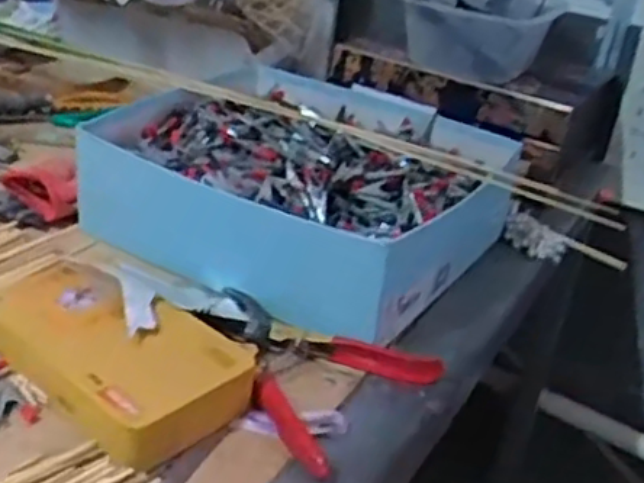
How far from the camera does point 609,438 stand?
116.2 cm

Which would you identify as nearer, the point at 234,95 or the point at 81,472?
the point at 81,472

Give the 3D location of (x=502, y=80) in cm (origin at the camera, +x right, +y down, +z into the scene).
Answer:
(20.4, -18.2, 96.0)

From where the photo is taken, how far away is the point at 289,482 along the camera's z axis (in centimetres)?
52.0

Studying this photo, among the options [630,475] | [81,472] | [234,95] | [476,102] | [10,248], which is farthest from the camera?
[630,475]

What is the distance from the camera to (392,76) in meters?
1.011

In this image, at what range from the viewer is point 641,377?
112.8 cm

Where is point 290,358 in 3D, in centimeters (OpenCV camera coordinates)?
(-2.3, 8.5, 60.8)

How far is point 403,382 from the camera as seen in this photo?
0.612 m

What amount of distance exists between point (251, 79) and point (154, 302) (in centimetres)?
40.7

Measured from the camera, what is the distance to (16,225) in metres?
0.727

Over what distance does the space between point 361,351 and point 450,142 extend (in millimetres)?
274

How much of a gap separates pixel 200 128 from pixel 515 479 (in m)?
0.753

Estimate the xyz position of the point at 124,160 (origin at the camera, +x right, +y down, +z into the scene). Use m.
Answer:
(-0.159, -0.065, 0.672)

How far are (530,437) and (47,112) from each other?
0.789 meters

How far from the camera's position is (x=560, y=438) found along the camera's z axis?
1.204m

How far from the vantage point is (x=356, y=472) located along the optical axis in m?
0.518

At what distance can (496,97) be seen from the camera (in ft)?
3.076

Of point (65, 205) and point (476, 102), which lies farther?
point (476, 102)

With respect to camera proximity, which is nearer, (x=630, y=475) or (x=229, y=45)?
(x=229, y=45)

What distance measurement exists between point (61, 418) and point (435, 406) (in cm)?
25.0

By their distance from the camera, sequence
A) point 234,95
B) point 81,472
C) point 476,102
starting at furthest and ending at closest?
point 476,102, point 234,95, point 81,472

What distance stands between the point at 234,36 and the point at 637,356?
0.667 m
